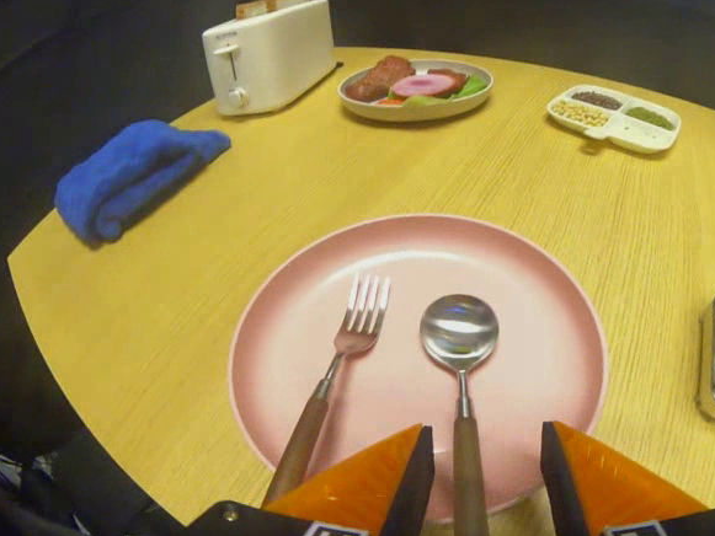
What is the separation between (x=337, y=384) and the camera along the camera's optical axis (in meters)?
0.229

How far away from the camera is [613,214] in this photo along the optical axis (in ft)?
0.952

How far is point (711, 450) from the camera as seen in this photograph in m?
0.136

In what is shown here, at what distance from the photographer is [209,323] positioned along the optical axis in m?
0.288

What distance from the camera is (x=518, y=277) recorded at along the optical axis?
0.242m

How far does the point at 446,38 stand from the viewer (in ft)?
2.150

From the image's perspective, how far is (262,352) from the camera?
24.4 centimetres

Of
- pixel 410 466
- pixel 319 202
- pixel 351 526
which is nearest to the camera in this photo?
pixel 351 526

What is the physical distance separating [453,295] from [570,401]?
0.103m

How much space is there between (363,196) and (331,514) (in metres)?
0.311

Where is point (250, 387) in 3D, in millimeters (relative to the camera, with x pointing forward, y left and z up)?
(223, 67, -77)

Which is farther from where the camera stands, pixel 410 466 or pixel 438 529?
pixel 438 529

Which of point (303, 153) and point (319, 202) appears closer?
point (319, 202)

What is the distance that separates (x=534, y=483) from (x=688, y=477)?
9.4 centimetres

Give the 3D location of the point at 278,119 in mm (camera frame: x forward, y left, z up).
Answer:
(521, 122, 228)

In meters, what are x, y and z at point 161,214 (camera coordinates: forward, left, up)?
(0.412, 0.225, 0.065)

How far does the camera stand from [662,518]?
0.189ft

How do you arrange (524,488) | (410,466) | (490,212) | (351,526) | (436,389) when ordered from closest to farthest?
1. (351,526)
2. (410,466)
3. (524,488)
4. (436,389)
5. (490,212)

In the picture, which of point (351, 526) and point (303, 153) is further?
point (303, 153)

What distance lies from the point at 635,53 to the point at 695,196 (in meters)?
0.381

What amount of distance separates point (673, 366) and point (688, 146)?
365 millimetres

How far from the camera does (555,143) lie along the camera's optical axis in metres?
0.387

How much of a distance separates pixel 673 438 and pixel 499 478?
10.5 centimetres
